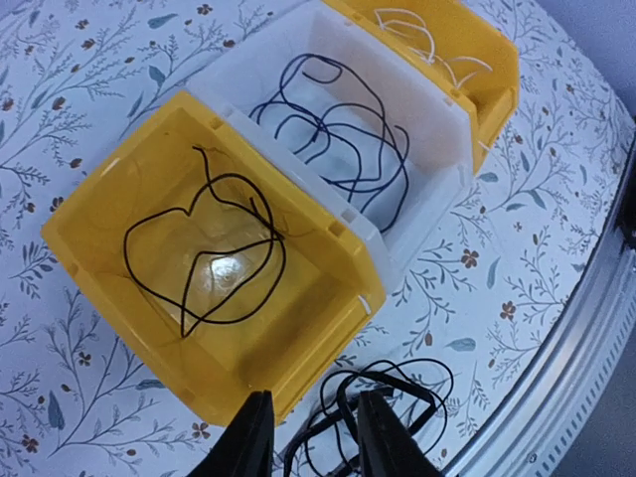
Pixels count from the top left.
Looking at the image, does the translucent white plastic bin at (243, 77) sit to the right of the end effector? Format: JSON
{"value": false}
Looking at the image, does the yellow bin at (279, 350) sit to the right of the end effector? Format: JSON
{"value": false}
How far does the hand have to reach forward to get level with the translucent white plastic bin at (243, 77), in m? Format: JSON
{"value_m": 0.168}
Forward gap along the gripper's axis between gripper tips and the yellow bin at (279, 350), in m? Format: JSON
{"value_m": 0.104}
